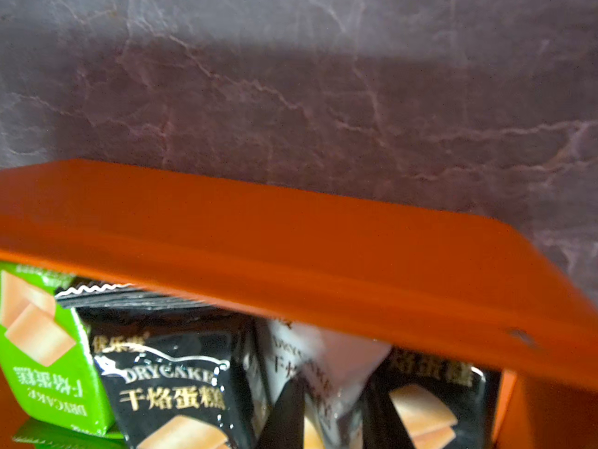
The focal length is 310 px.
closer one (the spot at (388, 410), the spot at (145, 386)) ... spot at (388, 410)
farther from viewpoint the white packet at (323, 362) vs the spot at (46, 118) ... spot at (46, 118)
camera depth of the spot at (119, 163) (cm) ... 12
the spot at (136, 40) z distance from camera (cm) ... 11
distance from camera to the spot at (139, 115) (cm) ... 11
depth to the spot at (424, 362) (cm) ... 9
